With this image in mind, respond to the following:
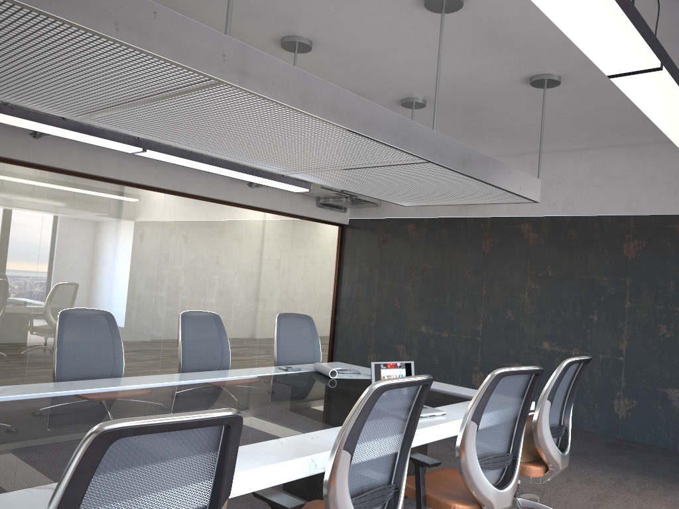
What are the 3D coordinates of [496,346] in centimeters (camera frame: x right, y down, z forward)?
(206, 121, 772)

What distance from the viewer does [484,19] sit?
399 cm

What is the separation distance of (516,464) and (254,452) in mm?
1396

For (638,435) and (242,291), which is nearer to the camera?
(638,435)

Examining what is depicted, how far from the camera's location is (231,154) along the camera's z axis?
13.3 feet

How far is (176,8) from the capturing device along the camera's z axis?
4219 mm

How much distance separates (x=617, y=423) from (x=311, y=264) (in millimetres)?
4707

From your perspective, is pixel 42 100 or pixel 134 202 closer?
pixel 42 100

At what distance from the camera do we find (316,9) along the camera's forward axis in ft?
13.3

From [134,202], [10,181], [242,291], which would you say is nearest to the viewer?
[10,181]

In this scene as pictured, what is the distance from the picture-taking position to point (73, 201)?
6.36 meters

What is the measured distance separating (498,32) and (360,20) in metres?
0.99

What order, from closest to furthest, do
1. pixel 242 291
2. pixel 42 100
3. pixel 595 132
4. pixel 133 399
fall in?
pixel 42 100
pixel 133 399
pixel 595 132
pixel 242 291

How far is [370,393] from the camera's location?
2.13 meters

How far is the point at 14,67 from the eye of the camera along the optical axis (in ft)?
8.43

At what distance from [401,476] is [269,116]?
72.6 inches

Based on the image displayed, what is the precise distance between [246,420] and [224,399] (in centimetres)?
49

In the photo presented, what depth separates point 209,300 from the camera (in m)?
7.73

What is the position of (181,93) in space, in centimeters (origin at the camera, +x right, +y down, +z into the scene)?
(-72, -73, 268)

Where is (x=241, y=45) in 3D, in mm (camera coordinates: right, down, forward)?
(-422, -898, 2523)

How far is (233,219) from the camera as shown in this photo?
799 centimetres

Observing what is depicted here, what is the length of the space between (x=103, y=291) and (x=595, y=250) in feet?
18.8

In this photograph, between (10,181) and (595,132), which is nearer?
(10,181)
